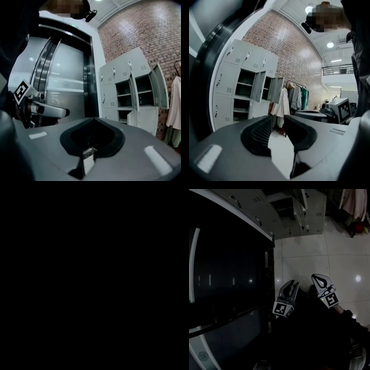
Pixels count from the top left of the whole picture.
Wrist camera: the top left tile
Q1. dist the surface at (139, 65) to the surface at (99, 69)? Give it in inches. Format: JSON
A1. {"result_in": 33.1}

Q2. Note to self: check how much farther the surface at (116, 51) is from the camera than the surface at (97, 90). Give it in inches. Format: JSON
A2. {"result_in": 9.0}

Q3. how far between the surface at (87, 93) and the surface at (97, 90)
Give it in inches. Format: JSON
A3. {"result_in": 9.7}

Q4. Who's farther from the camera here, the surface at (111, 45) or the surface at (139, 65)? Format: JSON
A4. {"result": "surface at (111, 45)"}

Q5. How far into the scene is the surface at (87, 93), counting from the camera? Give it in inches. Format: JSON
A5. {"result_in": 46.1}

